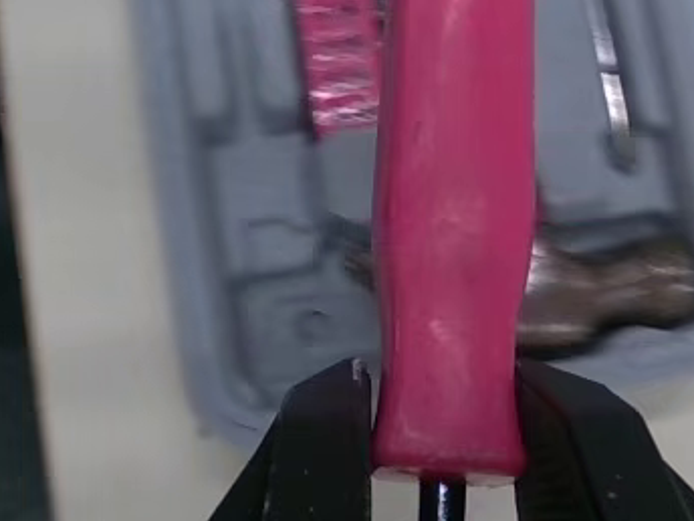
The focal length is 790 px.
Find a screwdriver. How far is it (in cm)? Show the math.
Pixel: (448, 134)
Opposite edges: (380, 315), (517, 315)
Size in the image = 517 - 380 = 137 px
True size ≈ 1.7 cm
Distance = focal length × true size / size in the image = 790 × 1.7 / 137 = 9.8 cm
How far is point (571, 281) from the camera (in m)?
0.160
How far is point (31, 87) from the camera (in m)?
0.175
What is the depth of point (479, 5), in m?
0.101
